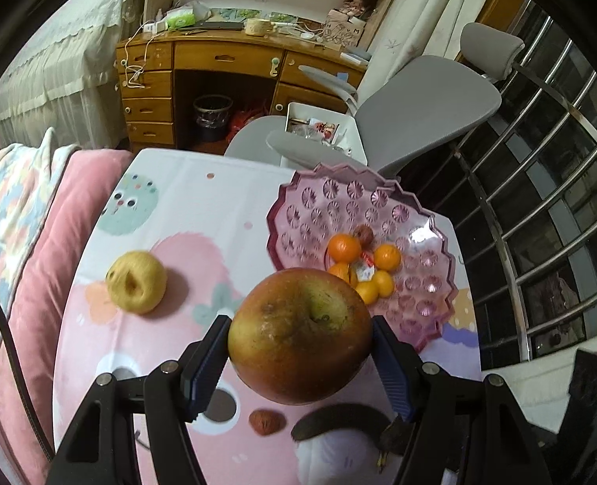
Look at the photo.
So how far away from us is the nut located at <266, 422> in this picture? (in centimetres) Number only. 18.7
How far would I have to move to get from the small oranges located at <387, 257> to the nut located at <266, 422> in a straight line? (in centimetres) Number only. 25.7
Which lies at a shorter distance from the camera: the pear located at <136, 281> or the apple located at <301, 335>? apple
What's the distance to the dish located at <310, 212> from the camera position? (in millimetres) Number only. 328
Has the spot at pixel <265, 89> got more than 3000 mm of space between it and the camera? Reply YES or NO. NO
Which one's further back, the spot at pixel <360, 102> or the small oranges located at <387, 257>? spot at pixel <360, 102>
